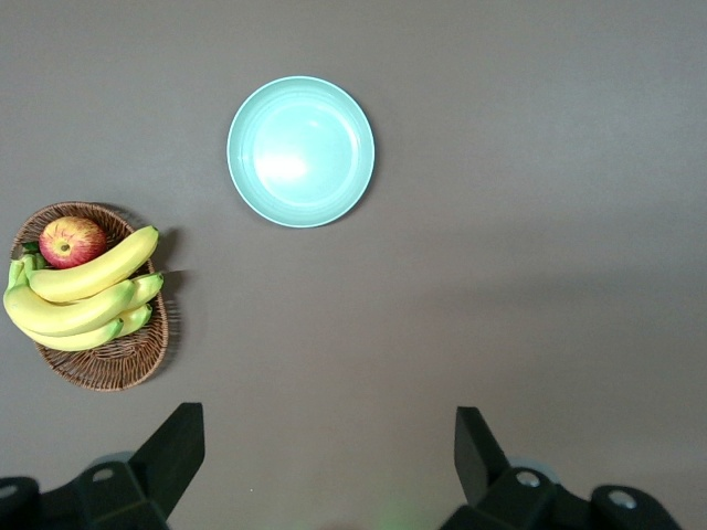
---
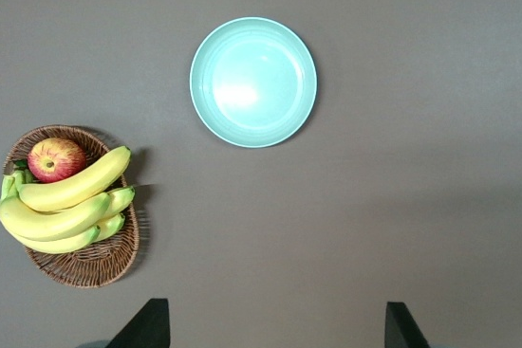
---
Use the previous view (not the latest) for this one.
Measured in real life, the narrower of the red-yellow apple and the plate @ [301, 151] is the red-yellow apple.
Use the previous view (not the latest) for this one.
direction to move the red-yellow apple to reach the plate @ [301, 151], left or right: right
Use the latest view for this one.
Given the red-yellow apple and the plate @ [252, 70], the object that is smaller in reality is the red-yellow apple.
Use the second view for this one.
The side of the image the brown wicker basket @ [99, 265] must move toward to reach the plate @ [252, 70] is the right.
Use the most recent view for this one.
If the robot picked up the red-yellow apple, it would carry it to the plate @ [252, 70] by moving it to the right in the frame.
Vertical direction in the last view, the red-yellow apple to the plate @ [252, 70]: up.
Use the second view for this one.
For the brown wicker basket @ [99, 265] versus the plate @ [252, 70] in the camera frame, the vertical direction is down.
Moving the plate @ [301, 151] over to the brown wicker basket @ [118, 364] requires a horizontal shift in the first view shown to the left.
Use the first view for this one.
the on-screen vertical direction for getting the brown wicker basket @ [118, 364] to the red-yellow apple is up
